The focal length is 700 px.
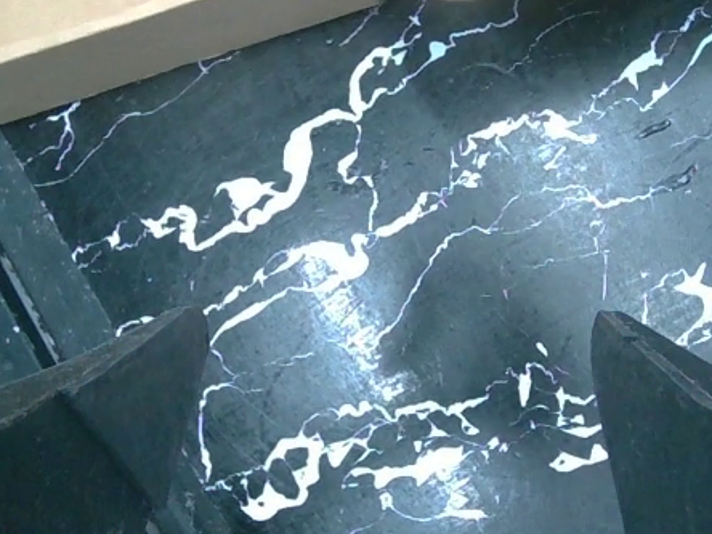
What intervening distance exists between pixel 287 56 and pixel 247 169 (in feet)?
0.16

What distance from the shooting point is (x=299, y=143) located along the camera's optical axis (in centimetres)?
28.6

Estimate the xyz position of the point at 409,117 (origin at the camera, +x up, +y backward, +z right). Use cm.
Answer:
(6.0, -27.6, 2.2)

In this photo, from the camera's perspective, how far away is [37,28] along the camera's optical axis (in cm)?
30.8

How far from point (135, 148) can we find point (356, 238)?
103 millimetres

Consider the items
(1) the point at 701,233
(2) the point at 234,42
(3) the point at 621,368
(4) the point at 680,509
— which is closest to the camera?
(4) the point at 680,509

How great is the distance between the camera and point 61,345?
12.38 inches

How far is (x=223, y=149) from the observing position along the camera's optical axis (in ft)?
0.96

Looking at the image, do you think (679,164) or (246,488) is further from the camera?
(246,488)

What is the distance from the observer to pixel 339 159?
0.28 metres

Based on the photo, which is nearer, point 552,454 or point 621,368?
point 621,368

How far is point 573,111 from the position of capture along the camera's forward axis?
0.26m

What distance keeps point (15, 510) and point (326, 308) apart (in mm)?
201

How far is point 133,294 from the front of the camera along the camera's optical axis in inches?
11.93

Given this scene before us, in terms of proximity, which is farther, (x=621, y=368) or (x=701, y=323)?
(x=701, y=323)

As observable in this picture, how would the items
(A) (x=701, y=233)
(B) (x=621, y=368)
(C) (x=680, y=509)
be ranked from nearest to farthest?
1. (C) (x=680, y=509)
2. (B) (x=621, y=368)
3. (A) (x=701, y=233)

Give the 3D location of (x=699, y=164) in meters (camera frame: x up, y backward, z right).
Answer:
(0.039, -0.252, 0.131)

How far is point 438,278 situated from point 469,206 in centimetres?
3.1

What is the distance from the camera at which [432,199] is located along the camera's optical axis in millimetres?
275

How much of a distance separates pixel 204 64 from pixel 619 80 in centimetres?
16.9

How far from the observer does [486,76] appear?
10.59 inches

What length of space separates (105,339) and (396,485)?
137 millimetres

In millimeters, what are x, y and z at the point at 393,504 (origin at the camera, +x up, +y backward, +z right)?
(-95, -280, 16)
